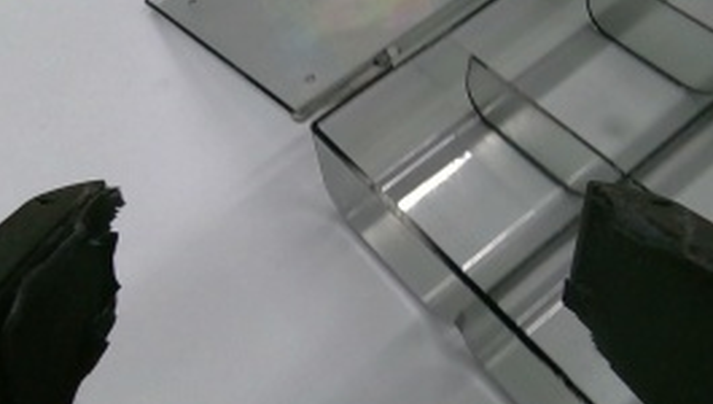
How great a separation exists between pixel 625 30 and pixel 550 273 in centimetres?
9.6

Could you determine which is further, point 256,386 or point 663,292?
point 256,386

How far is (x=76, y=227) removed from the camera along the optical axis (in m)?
0.08

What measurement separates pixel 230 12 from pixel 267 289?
12.4 centimetres

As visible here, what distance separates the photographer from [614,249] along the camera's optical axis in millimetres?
92

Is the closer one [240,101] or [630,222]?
[630,222]

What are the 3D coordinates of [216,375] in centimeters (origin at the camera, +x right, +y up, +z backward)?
(-4.2, -5.2, -17.2)

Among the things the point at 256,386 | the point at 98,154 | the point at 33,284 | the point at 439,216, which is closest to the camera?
the point at 33,284

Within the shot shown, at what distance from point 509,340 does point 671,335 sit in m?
0.06

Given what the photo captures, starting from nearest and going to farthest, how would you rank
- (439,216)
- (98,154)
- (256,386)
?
(256,386) → (439,216) → (98,154)

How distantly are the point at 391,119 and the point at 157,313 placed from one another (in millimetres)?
104

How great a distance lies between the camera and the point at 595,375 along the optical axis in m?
0.17

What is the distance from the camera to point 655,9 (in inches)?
7.93

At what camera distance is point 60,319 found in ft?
0.25

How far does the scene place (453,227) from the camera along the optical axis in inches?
7.52

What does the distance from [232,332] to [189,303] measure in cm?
1.8

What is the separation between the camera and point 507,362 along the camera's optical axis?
0.485 feet

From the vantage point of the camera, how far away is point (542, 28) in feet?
0.74

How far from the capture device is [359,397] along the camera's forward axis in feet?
0.55

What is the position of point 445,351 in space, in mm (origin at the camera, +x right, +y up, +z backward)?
(26, -44, -174)

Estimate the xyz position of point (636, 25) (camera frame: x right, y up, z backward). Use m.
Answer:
(0.096, 0.061, -0.211)

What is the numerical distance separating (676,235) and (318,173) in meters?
0.13

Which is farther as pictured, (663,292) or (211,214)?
(211,214)
